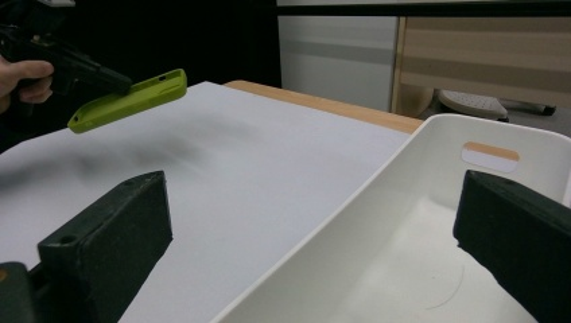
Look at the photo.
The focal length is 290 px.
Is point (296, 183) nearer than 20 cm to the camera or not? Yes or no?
No.
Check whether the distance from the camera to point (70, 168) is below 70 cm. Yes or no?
Yes.
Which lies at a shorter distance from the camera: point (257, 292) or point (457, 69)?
point (257, 292)
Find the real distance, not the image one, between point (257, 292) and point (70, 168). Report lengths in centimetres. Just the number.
42.6
